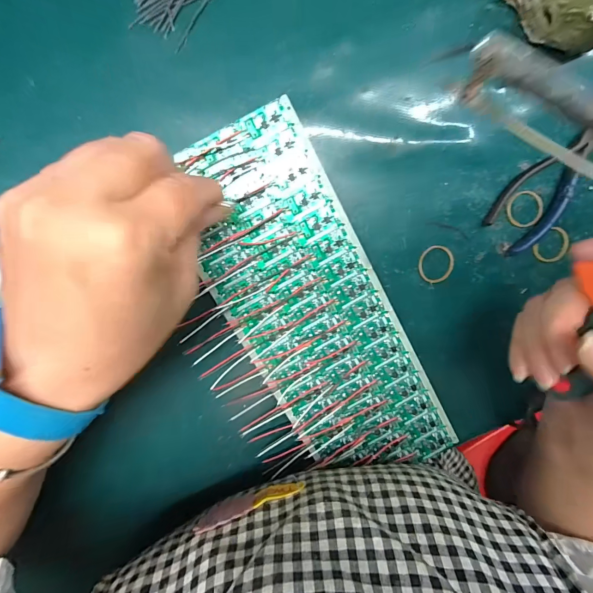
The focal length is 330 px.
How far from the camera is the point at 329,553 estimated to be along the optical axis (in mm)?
180

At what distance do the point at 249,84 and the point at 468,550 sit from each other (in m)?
0.32

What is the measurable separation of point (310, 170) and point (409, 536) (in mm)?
239

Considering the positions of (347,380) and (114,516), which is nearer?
(347,380)

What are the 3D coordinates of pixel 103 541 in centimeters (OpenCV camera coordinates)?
(-16.6, 21.2, 29.7)

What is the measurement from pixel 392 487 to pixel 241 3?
1.114 feet

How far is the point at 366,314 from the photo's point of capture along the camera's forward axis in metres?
0.26

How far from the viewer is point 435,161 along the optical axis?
242 millimetres

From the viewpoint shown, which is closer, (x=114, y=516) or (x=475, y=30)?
(x=475, y=30)

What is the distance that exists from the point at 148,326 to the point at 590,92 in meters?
0.36

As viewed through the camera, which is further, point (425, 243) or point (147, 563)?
point (425, 243)

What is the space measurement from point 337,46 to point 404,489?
0.31 metres

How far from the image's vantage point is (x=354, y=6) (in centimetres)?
21.9

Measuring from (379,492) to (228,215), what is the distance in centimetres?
21.3

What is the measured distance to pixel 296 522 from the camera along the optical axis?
19.5cm

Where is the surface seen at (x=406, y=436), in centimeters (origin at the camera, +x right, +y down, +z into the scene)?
(9.4, 11.8, 27.7)

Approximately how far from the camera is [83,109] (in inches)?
9.01

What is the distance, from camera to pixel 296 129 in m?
0.23

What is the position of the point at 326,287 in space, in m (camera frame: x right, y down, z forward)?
(0.024, -0.008, 0.248)

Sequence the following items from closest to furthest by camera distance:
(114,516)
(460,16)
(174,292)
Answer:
1. (174,292)
2. (460,16)
3. (114,516)

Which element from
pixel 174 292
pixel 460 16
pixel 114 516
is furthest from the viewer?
pixel 114 516

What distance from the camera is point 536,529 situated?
20.6cm

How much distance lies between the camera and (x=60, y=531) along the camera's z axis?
28.6cm
